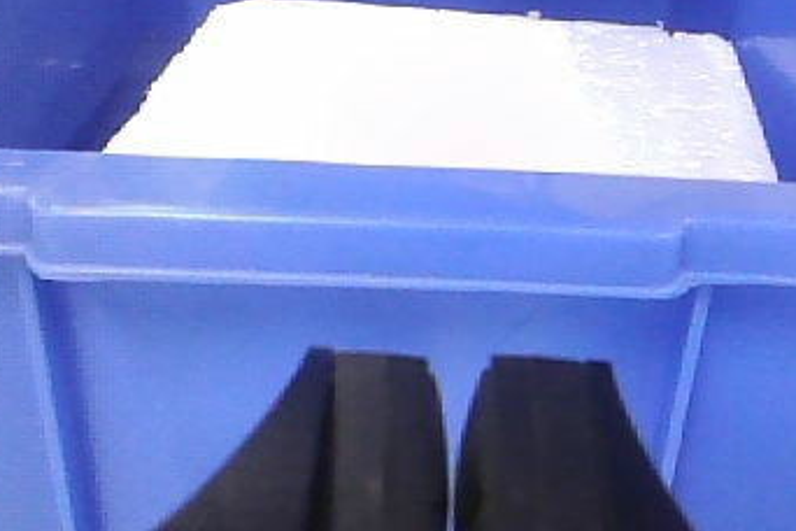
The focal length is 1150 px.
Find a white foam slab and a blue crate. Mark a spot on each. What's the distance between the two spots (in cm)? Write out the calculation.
White foam slab: at (450, 89), depth ≈ 48.6 cm
Blue crate: at (401, 306), depth ≈ 23.9 cm
Difference in the image plane ≈ 6.7 cm
Depth difference = 48.6 - 23.9 = 24.7 cm
Total distance = √(difference in the image plane² + depth difference²) = √(6.7² + 24.7²) = 25.6 cm
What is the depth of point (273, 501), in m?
0.09
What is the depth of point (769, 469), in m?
0.27
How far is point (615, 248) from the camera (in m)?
0.21
